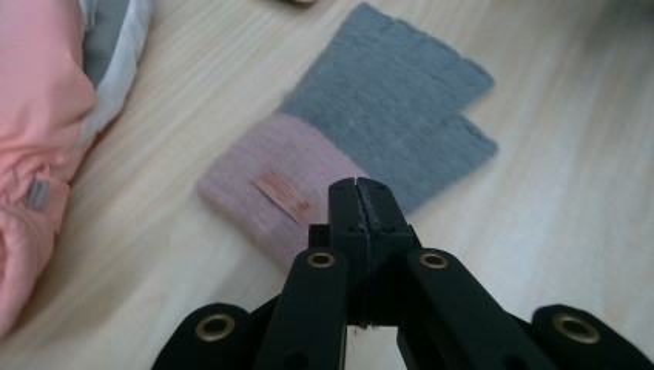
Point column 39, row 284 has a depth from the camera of 0.142 meters.
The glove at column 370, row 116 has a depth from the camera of 0.169 meters.
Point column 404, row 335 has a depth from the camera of 0.074 meters.
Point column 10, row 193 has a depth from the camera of 0.120 meters.
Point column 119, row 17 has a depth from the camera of 0.173 meters.
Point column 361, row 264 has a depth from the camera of 0.078 meters.
